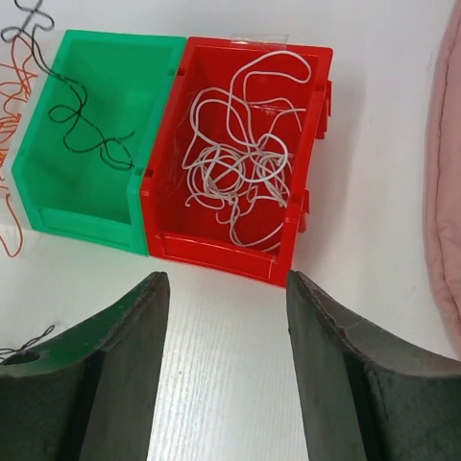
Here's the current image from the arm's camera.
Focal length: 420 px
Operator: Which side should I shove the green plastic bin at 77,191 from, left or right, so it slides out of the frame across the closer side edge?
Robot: right
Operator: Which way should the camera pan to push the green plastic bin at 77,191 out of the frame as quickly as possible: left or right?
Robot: right
